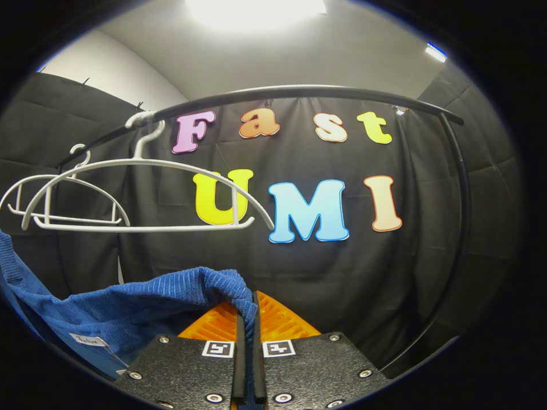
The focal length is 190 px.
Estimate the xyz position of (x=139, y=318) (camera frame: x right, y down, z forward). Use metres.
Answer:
(-0.116, 0.118, 0.100)

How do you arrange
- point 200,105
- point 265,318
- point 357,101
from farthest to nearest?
1. point 357,101
2. point 200,105
3. point 265,318

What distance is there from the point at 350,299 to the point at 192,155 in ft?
3.987

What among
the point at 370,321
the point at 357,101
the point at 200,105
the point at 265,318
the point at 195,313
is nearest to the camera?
the point at 265,318

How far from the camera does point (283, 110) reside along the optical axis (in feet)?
3.160

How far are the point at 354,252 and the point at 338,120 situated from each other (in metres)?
0.814

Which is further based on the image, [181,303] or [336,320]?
[336,320]

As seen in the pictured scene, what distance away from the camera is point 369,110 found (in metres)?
0.920

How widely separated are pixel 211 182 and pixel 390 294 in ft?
3.830

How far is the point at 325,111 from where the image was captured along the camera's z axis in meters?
0.942

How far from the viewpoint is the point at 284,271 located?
0.773 m

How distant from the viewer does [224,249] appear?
2.611 ft

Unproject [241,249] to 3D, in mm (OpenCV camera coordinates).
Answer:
(-140, 231, 797)

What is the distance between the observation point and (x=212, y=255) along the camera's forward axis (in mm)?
789

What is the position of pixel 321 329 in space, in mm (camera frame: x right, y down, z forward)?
(277, 720, 710)

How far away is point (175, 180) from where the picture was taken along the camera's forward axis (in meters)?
0.904

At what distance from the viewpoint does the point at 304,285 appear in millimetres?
757

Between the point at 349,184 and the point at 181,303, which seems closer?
the point at 181,303

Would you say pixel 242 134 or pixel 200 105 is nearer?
pixel 200 105

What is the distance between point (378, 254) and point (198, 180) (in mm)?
1013

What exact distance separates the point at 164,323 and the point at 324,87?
12.45 inches

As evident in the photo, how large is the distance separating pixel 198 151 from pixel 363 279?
116.3cm

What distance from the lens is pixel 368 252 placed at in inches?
29.44
